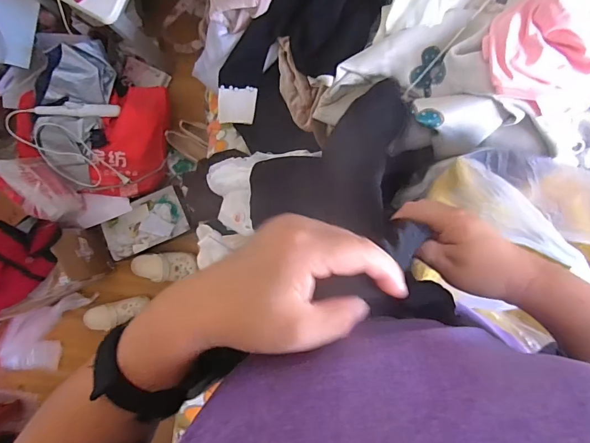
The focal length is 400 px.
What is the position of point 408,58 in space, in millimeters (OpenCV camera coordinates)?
(191, -277, 698)

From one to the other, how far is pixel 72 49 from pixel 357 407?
126.7cm

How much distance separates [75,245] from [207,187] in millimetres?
643

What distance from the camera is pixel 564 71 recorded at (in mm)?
603

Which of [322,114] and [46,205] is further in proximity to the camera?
[46,205]

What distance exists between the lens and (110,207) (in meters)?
1.280

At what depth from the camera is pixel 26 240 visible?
3.482 feet

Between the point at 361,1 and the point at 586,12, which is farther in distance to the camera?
the point at 361,1

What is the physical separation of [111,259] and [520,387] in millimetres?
1334

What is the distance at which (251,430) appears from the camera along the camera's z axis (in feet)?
0.633

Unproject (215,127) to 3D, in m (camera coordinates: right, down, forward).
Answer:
(-0.186, -0.218, 0.916)

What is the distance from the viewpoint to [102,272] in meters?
1.295

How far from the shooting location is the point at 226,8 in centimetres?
78.2

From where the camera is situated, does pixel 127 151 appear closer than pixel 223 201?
No

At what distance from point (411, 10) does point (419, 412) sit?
2.189ft

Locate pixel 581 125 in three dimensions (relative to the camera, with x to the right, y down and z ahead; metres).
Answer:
(0.459, -0.155, 0.679)

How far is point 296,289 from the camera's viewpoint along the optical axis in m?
0.211

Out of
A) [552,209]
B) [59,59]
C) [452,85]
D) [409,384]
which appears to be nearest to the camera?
[409,384]

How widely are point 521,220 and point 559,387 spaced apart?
0.283 m

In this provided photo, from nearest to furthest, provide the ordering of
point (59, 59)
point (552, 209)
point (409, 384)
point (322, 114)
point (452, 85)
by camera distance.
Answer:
point (409, 384)
point (552, 209)
point (452, 85)
point (322, 114)
point (59, 59)

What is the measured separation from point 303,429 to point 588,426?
128mm

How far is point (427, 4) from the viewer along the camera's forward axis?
66.9 cm

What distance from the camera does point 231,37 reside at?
817mm
